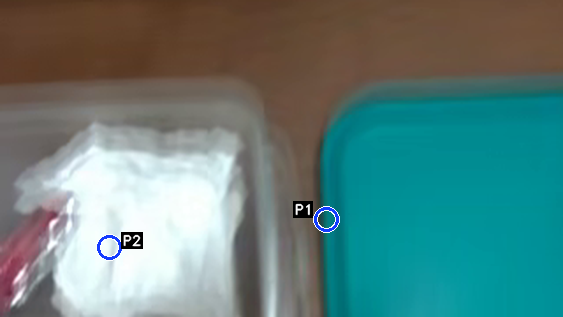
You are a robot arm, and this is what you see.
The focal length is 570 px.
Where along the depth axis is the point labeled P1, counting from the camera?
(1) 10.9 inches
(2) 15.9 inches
(2) 15.9 inches

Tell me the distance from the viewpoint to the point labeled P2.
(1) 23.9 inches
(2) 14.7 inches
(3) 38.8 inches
(2) 14.7 inches

